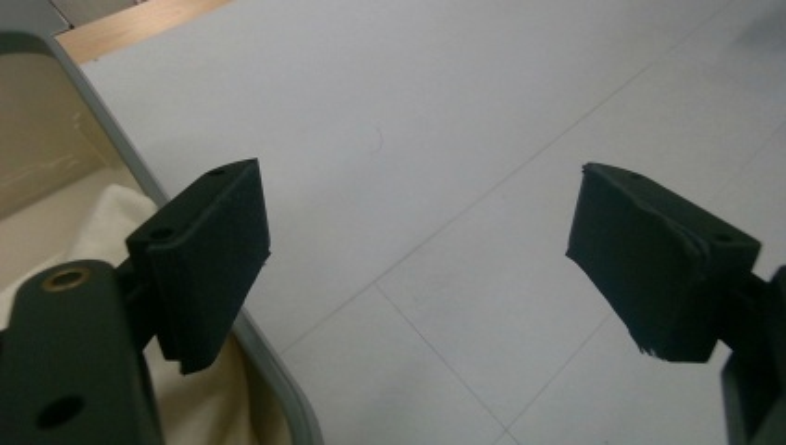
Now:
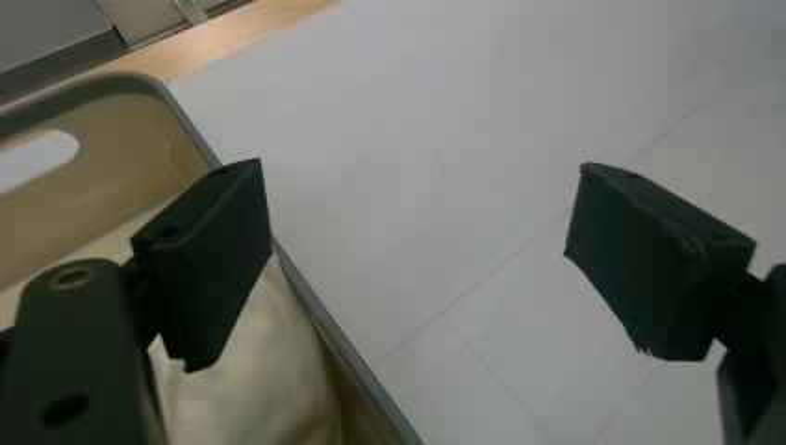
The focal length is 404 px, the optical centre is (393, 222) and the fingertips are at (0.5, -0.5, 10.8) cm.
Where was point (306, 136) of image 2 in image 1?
[239, 109]
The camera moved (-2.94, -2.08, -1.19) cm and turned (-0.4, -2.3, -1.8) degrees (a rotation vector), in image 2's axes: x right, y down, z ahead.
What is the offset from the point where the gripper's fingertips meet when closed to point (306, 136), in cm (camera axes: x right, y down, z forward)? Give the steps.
In image 1: (239, 109)
Lens distortion: small
Corrected for the turn = (239, 109) rotated by (0.4, 2.3, 1.8) degrees = (261, 103)
Parallax in x = 261 − 306 = -45 px
Pixels from centre = 261 − 393 = -132 px
Depth = (focal length × move right − pixels from centre × move ahead) / parallax = (404 × (-2.94) − (-132) × (-1.19)) / (-45) = (-1187.76 − 157.08) / (-45) = -1344.84 / (-45) = 29.9 cm
Right of the camera = (x − centre x) × depth / focal length = (306 − 393) × 29.9 / 404 = -6.4 cm
Down from the camera = (y − centre y) × depth / focal length = (136 − 222) × 29.9 / 404 = -6.4 cm
From the fingertips = (right, down, depth) − fingertips = (-6.4, -6.4, 29.9) − (0.5, -0.5, 10.8) = (-6.9, -5.9, 19.1) cm
Would closing now pinch that exact spot? no
